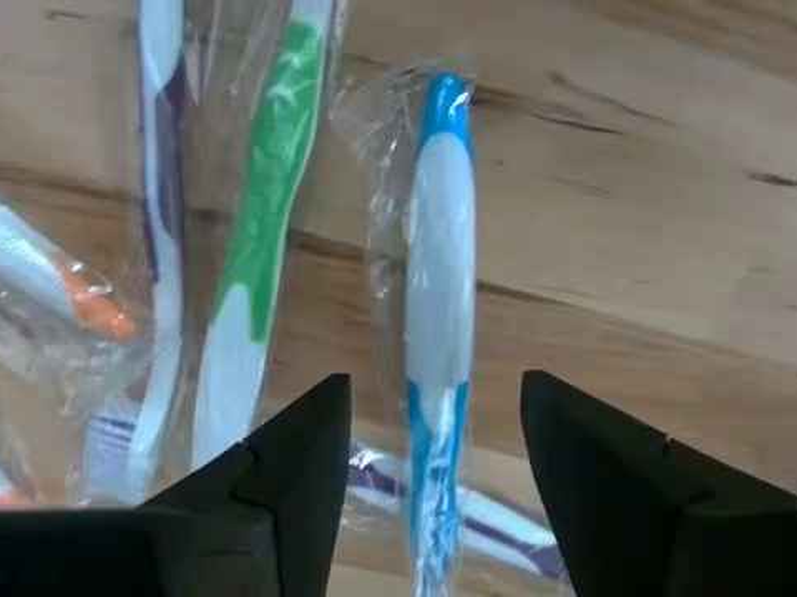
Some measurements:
How far ahead of the fingertips, along the gripper's axis, is the purple-handled brush near <503, 536>?
A) 3.0 centimeters B) 1.8 centimeters
B
Does the ray from the fingers go within 3 centimeters of the toothbrush near <286, 116>?
A) No B) Yes
A
Does the purple-handled brush near <503, 536> lie on the left-hand or right-hand side of the gripper?
A) right B) left
A
Along the direction of approach, how far does the toothbrush near <286, 116> lie ahead of the tips in centimeters?
0.9 centimeters
Please tell me how far I should go up or down in the gripper frame to center on the purple-handled brush near <503, 536>.
A) up: 5.7 centimeters B) down: 5.7 centimeters
B
